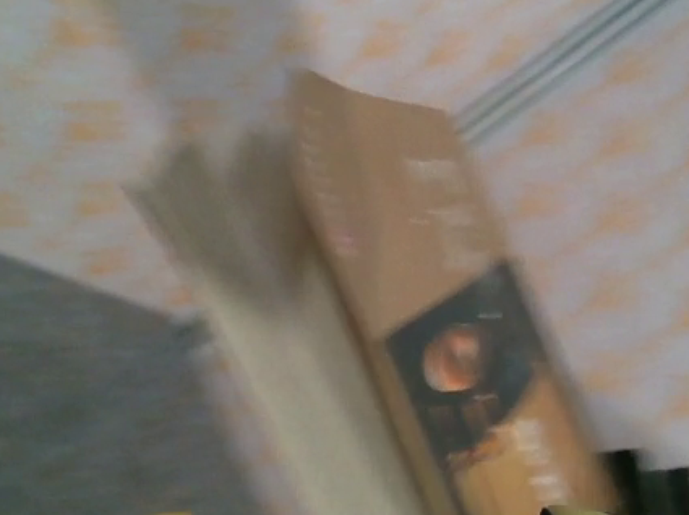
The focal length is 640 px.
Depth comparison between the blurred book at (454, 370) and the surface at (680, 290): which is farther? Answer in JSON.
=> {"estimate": "surface at (680, 290)"}
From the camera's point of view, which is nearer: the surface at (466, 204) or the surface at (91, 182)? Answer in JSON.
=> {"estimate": "surface at (466, 204)"}
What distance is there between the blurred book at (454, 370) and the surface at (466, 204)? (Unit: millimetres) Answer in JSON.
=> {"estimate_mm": 76}
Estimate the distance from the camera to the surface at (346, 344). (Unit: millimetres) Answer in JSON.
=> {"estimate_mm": 158}
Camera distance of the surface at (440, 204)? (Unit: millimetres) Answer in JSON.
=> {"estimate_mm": 215}
